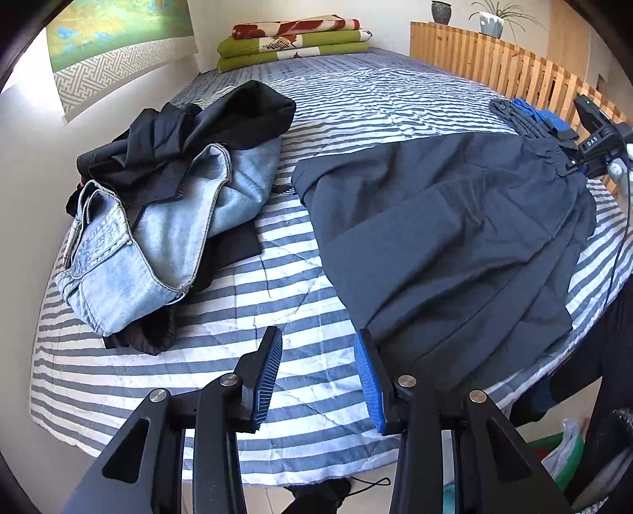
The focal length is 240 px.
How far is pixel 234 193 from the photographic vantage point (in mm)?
234

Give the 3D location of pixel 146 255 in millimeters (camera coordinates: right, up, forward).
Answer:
(-150, 8, 182)

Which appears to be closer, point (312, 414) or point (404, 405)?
point (404, 405)

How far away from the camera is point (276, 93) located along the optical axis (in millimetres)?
269

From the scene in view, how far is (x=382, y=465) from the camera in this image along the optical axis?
0.113 metres

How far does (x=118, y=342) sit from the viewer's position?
0.173m

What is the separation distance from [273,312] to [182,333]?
9.0 cm

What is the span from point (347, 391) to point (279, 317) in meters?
0.081

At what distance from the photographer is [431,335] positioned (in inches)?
6.14

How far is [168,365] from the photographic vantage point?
0.177 metres

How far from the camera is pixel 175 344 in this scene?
188 mm

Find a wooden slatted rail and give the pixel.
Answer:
(494,67)

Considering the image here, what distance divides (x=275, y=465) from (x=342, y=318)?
12.5 cm

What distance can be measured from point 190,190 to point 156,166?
0.059 metres

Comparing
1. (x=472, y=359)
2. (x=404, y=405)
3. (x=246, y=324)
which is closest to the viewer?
(x=404, y=405)

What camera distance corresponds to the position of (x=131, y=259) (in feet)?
0.562

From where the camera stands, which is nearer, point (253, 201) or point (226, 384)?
point (226, 384)

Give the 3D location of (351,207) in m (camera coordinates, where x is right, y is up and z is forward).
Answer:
(0.035, 0.053, 0.224)
